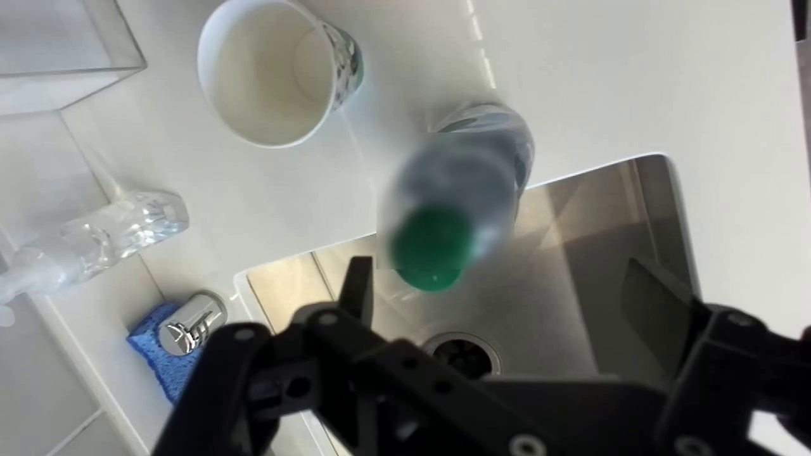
Operator: Is the green lid at (432, 241) too wide to fit in the gripper, which opens to 1 centimeter?
1. Yes
2. No
Robot: 1
Operator: right or left: where does the paper cup at (280, 62) have to go to get to the green lid at (432, 241)?
1. left
2. right
Robot: 2
Operator: left or right: which way does the paper cup at (280, 62) go to reach the bottle at (97, 239)?
1. left
2. right
Robot: 1
Operator: Looking through the camera, how would the paper cup at (280, 62) have to move, left/right, up/down and forward/back, to end up at the blue sponge at (173, 366)?
1. right by 13.4 centimeters, up by 26.5 centimeters, forward by 10.2 centimeters
2. right by 13.4 centimeters, down by 26.5 centimeters, forward by 10.2 centimeters
3. left by 13.4 centimeters, down by 26.5 centimeters, forward by 10.2 centimeters
4. left by 13.4 centimeters, up by 26.5 centimeters, forward by 10.2 centimeters
Robot: 3
Operator: If a person carried the paper cup at (280, 62) to the green lid at (432, 241), would they be moving it farther from the camera or closer to the camera?
1. farther
2. closer
Robot: 2
Operator: vertically in the picture, does the bottle at (97, 239) go down or up to reach the blue sponge at (173, 366)?
1. down
2. up
Robot: 1
Operator: In this wrist-camera image, is the green lid at (432, 241) closer to the camera than the bottle at (97, 239) or farther from it?
1. closer
2. farther
Robot: 1
